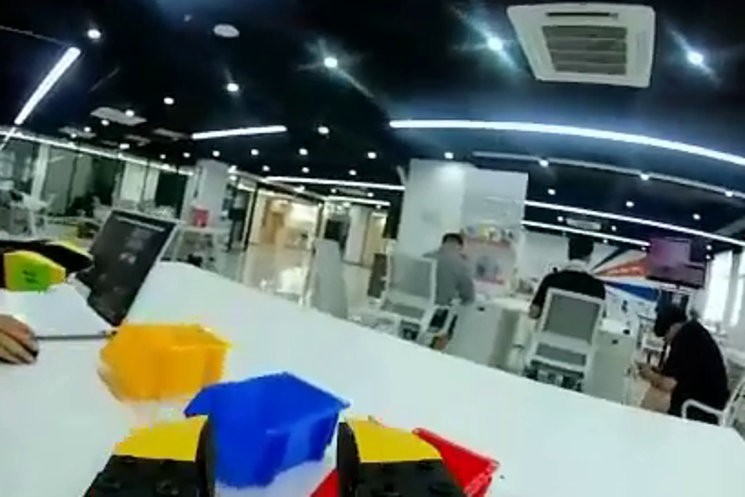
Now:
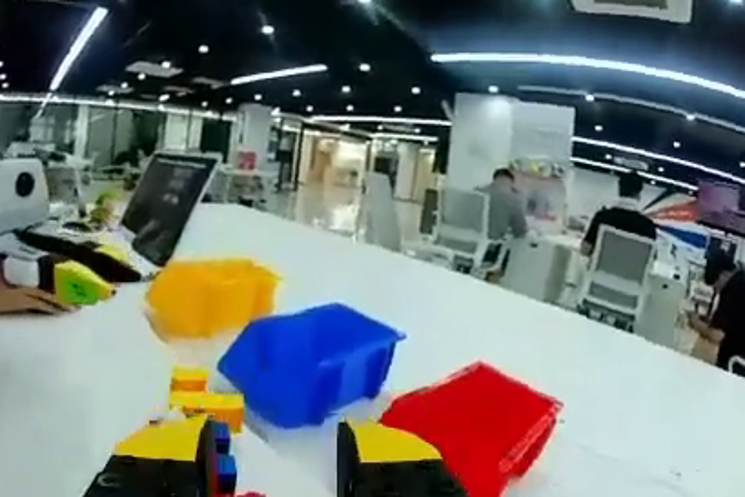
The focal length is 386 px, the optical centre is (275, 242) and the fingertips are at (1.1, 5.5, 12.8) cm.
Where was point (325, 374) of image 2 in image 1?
[271, 440]
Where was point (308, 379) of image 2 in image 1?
[256, 444]
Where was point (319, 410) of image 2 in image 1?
[266, 473]
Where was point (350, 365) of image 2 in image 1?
[295, 433]
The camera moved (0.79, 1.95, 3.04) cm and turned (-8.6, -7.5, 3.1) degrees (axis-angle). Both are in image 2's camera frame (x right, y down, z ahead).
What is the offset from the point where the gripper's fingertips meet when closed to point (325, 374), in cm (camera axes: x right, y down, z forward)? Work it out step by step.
In image 1: (271, 440)
Lens distortion: too large to triangulate
Depth ~ 33.7 cm
Right of the camera ~ 4.6 cm
Down from the camera ~ 12.1 cm
From the fingertips = (right, down, depth) - fingertips = (4.6, 12.1, 33.7) - (1.1, 5.5, 12.8) = (3.5, 6.6, 20.9) cm
Would the fingertips close on that exact spot? no
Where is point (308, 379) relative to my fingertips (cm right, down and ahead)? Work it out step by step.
In image 1: (256, 444)
Lens distortion: too large to triangulate
Depth ~ 33.2 cm
Right of the camera ~ 3.0 cm
Down from the camera ~ 12.4 cm
From the fingertips = (right, down, depth) - fingertips = (3.0, 12.4, 33.2) - (1.1, 5.5, 12.8) = (1.9, 6.9, 20.4) cm
Would the fingertips close on that exact spot? no
